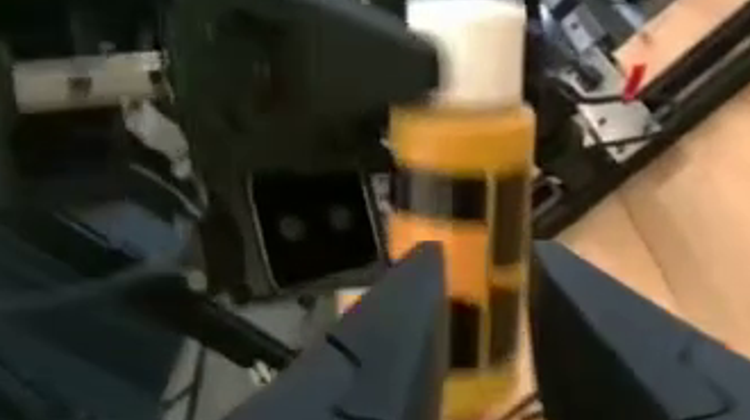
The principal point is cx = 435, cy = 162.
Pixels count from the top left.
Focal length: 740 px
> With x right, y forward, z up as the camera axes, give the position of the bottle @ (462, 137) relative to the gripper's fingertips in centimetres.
(-0.4, 4.6, 2.1)
